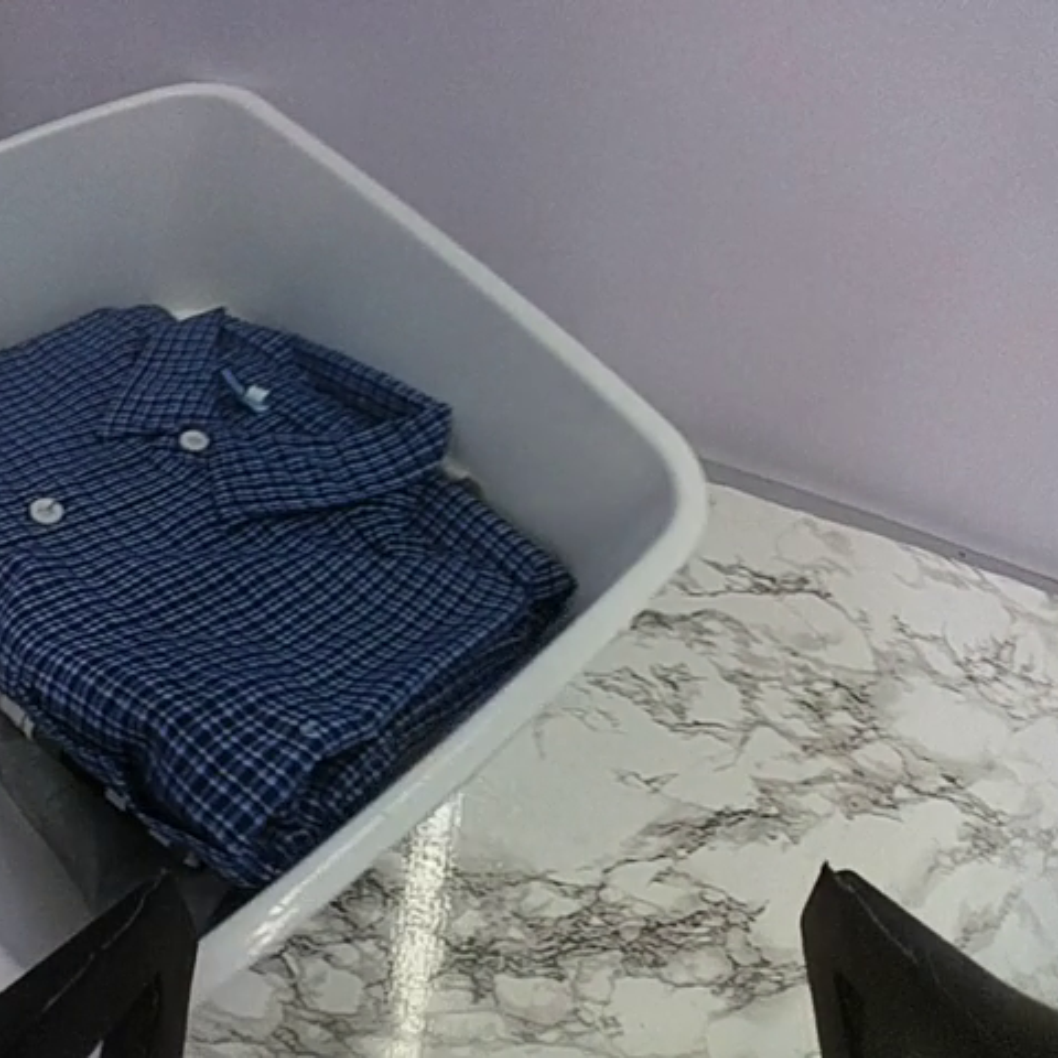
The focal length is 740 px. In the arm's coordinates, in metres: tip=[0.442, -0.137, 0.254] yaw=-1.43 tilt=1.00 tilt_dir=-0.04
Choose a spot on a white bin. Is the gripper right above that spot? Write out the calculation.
White bin: pixel (186, 199)
Spot straight below the gripper: (352, 942)
Gap right in the picture ~ -0.134 m
Gap up in the picture ~ 0.340 m
Picture right, in the arm's axes = (cos(yaw), sin(yaw)) = (cos(-1.43), sin(-1.43)) = (0.140, -0.990)
Picture up, in the arm's axes = (-sin(yaw), cos(yaw)) = (0.990, 0.140)
Move = gap right * picture right + gap up * picture up = -0.134 * (0.140, -0.990) + 0.340 * (0.990, 0.140) = (0.318, 0.180) m
New position = tip + move = (0.442, -0.137) + (0.318, 0.180) = (0.760, 0.043) m
Distance to move = sqrt(0.318**2 + 0.180**2) = 0.365 m
Lined up (within 0.02 m)? 0.365 >= 0.02, so no
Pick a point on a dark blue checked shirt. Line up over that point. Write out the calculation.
Dark blue checked shirt: pixel (192, 534)
Spot straight below the gripper: (352, 942)
Gap right in the picture ~ -0.078 m
Gap up in the picture ~ 0.137 m
Picture right, in the arm's axes = (cos(yaw), sin(yaw)) = (cos(-1.43), sin(-1.43)) = (0.140, -0.990)
Picture up, in the arm's axes = (-sin(yaw), cos(yaw)) = (0.990, 0.140)
Move = gap right * picture right + gap up * picture up = -0.078 * (0.140, -0.990) + 0.137 * (0.990, 0.140) = (0.125, 0.096) m
New position = tip + move = (0.442, -0.137) + (0.125, 0.096) = (0.567, -0.041) m
Distance to move = sqrt(0.125**2 + 0.096**2) = 0.158 m
Lined up before moving (within 0.02 m)? 0.158 >= 0.02, so no
